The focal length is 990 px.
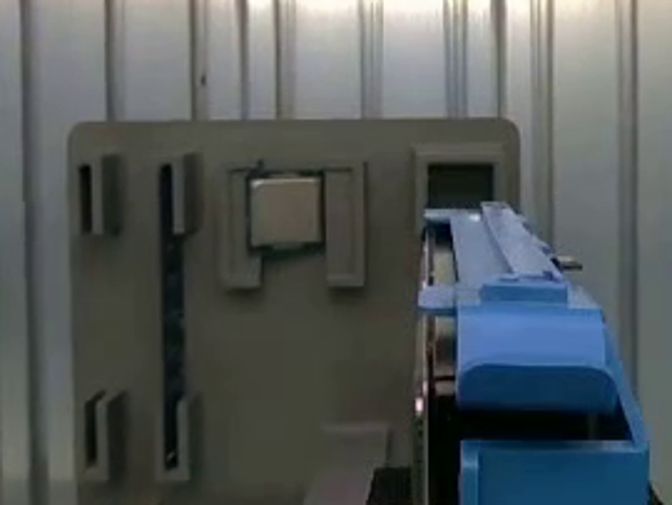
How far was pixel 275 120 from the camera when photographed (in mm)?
457

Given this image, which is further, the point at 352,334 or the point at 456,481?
the point at 352,334

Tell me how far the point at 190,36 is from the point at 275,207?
9.1cm

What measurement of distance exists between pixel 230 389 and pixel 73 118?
0.480ft

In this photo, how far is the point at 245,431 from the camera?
47.9cm

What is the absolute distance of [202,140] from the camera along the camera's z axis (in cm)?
45.9

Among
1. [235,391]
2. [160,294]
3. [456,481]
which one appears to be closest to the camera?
[456,481]

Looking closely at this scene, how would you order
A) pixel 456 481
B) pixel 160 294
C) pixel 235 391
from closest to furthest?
pixel 456 481 < pixel 160 294 < pixel 235 391

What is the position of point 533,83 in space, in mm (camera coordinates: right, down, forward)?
(93, -79, 451)

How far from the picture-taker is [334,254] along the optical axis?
1.491 feet

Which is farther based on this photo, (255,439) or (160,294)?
(255,439)

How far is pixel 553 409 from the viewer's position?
0.373 feet

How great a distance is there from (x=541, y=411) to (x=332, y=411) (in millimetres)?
362

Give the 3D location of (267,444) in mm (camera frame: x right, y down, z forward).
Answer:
(-31, 88, 479)

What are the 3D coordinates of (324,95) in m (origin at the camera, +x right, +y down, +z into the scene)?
(-0.005, -0.074, 0.461)

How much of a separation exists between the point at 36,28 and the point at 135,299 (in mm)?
136

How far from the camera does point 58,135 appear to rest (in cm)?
47.5

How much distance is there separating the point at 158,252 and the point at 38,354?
0.081 metres

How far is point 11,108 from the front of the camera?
0.476 meters

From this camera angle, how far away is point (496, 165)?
430 mm

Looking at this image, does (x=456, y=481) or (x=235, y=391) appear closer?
(x=456, y=481)

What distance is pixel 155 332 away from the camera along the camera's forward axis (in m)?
0.474

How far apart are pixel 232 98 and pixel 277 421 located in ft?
0.499
